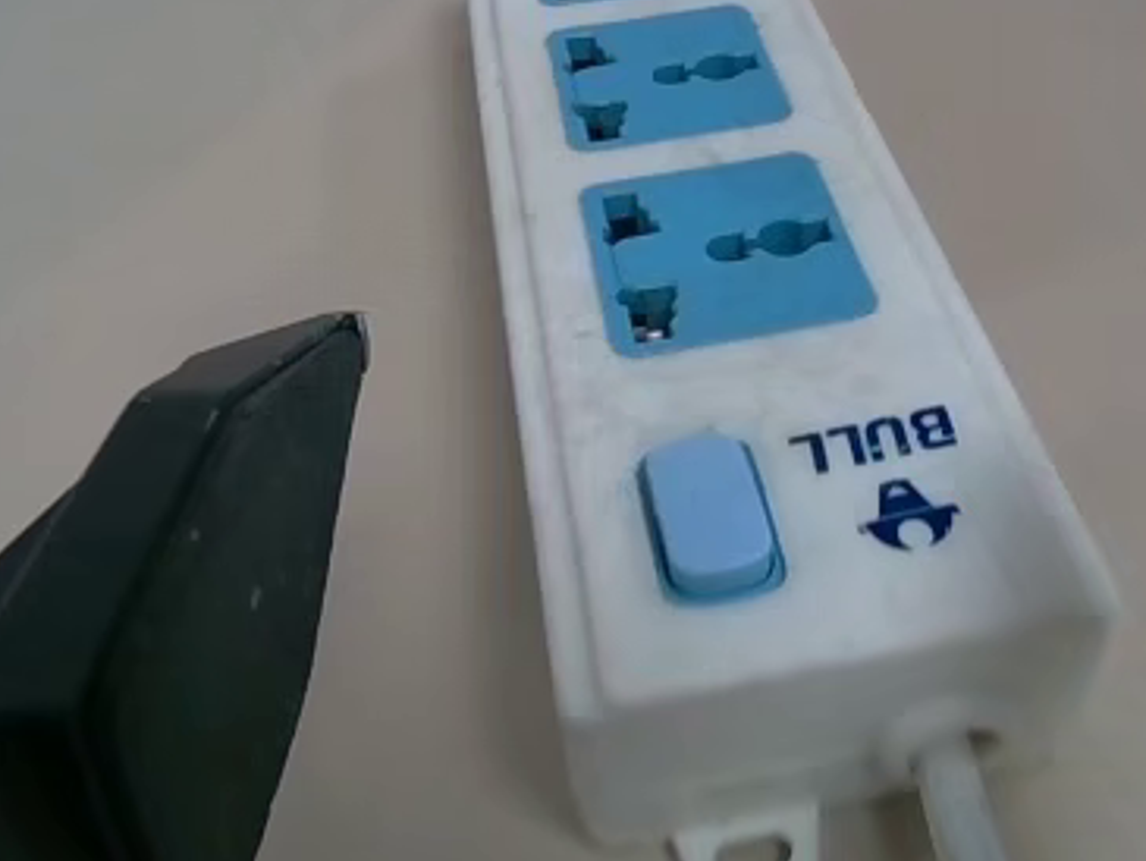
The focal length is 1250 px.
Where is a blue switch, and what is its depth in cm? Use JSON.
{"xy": [711, 520], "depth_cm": 12.0}
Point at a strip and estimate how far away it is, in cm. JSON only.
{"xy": [717, 296], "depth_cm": 14.8}
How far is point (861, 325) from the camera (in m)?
0.142
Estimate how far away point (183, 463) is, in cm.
7.0
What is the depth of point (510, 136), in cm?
17.7
